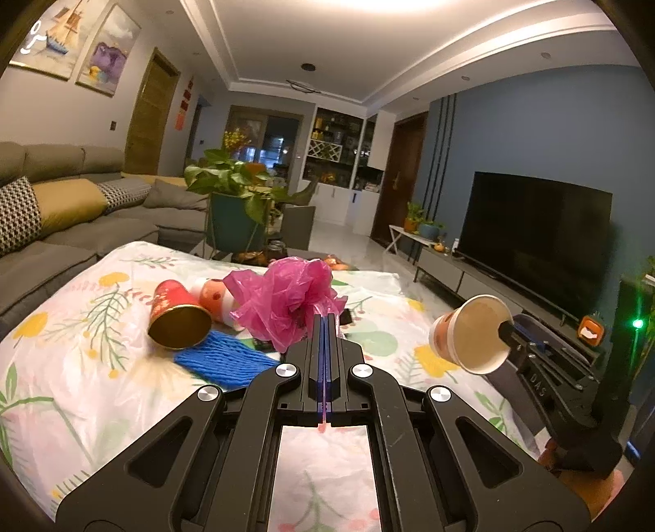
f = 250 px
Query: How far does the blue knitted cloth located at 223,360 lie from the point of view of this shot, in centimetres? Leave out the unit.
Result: 24
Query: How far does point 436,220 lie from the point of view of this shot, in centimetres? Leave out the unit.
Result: 277
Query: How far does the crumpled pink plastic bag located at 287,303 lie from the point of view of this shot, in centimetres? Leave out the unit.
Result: 14
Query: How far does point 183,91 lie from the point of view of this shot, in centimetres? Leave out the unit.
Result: 260
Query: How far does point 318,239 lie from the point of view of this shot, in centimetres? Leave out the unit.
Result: 347
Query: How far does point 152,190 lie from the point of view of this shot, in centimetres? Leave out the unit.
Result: 167
